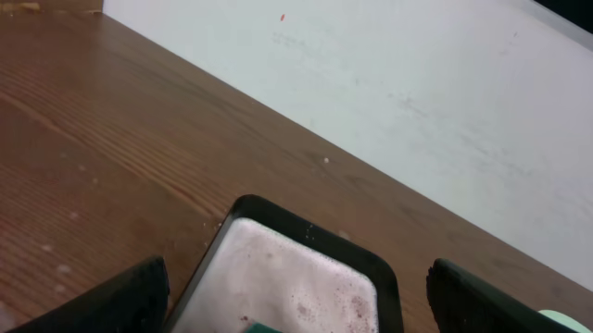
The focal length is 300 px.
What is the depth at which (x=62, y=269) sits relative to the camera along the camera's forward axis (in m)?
0.216

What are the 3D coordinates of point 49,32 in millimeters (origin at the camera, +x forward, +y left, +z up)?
(451, 378, 204)

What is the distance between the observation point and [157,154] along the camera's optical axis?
0.354 meters

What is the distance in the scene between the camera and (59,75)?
1.258 feet

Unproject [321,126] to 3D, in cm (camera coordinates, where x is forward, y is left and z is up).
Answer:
(60.2, -4.4, 8.1)

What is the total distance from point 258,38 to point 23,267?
18.72 inches

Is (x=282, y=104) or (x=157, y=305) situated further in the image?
(x=282, y=104)

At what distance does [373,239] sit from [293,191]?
13.1 centimetres

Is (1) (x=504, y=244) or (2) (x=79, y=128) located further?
(1) (x=504, y=244)

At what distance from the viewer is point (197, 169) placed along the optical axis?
36.6cm

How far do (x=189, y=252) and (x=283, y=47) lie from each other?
1.347 feet

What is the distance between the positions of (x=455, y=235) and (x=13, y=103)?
658 mm

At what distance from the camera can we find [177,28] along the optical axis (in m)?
0.575

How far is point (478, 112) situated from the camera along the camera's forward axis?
52.9cm

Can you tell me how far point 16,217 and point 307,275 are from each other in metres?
0.247

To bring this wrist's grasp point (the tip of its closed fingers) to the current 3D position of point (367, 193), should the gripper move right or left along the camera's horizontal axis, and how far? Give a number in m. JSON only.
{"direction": "right", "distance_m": 0.118}

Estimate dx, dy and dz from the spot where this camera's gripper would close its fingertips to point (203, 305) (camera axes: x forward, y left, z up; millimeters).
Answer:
(136, 73, -74)

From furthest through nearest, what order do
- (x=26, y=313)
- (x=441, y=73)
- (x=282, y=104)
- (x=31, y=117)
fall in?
(x=282, y=104)
(x=441, y=73)
(x=31, y=117)
(x=26, y=313)

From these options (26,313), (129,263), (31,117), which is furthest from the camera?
(31,117)

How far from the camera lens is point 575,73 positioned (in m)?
0.477

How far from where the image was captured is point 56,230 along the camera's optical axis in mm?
234

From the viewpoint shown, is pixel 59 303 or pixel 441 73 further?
pixel 441 73

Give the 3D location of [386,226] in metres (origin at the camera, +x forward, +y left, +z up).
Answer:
(0.462, -0.135, -0.091)

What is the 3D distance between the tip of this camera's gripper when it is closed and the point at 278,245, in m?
0.224

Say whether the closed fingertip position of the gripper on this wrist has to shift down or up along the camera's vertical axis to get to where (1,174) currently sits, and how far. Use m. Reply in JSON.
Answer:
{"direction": "up", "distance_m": 0.028}

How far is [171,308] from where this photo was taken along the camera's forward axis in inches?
8.97

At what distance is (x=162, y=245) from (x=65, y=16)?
0.501 metres
